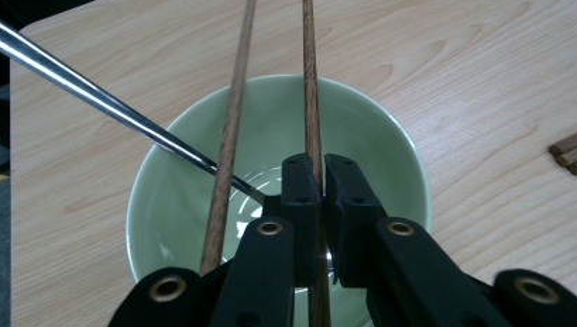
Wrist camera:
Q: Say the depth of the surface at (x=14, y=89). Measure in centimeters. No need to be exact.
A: 27 cm or so.
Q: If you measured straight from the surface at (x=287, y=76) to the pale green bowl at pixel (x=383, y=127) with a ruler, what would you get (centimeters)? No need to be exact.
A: I'd say 5 cm.
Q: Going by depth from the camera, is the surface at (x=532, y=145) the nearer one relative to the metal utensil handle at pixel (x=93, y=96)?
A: no
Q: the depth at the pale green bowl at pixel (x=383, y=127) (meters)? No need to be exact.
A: Depth: 0.14 m.
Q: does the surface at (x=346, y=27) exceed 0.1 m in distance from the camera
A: yes
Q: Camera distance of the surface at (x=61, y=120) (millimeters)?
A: Its depth is about 245 mm.
